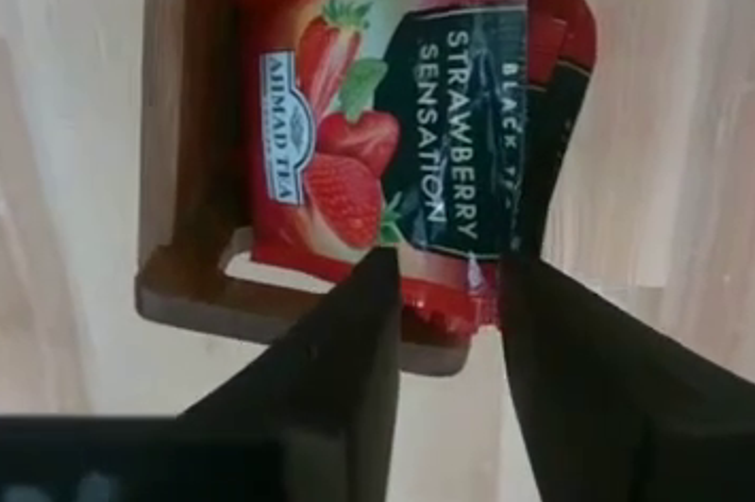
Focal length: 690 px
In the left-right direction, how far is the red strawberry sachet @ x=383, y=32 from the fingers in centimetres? left by 1.1 centimeters
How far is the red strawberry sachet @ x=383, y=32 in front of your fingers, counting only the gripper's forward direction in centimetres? 2.2 centimeters
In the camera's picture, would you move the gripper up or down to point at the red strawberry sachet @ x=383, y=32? up
